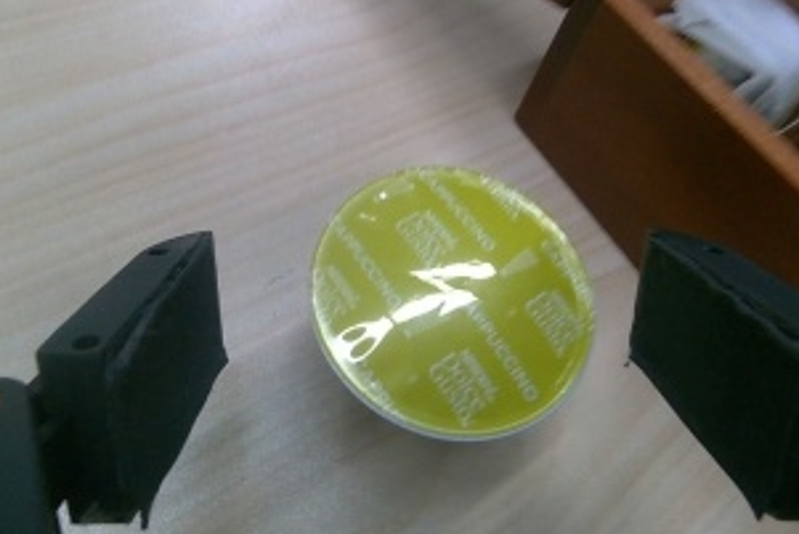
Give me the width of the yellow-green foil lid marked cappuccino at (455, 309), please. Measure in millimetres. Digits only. 52
